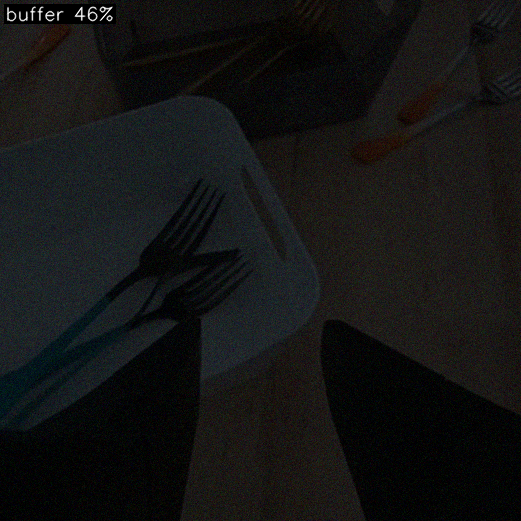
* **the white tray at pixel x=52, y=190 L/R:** left
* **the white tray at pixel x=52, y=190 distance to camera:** 10.1 inches
